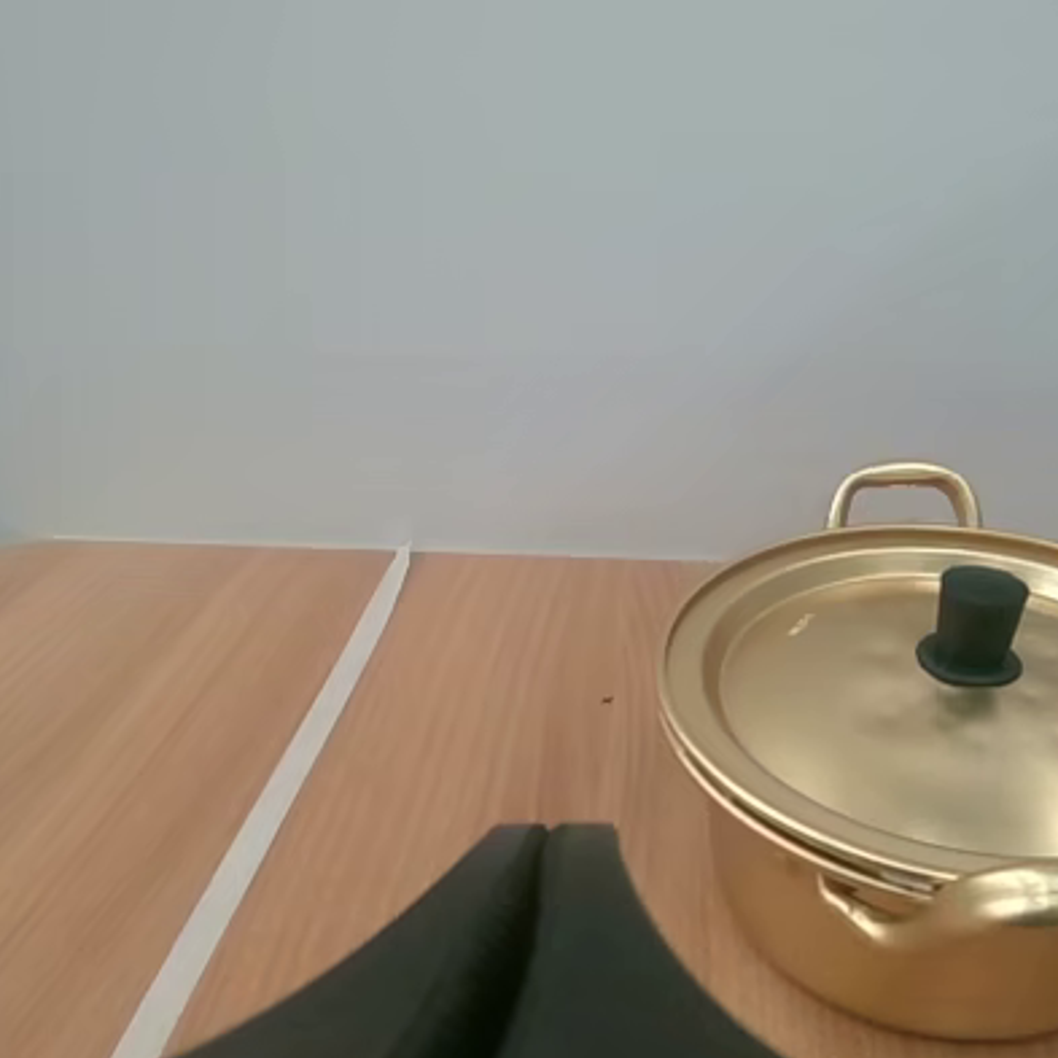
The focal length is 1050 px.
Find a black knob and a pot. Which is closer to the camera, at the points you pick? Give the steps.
Black knob: pixel (973, 620), depth ≈ 26.9 cm
Pot: pixel (981, 919), depth ≈ 19.6 cm
Compare the depths: 19.6 < 26.9
Answer: pot
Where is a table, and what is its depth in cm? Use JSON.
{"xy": [41, 782], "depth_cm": 35.5}
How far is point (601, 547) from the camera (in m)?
0.50
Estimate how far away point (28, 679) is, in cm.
41.0
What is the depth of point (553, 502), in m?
0.49
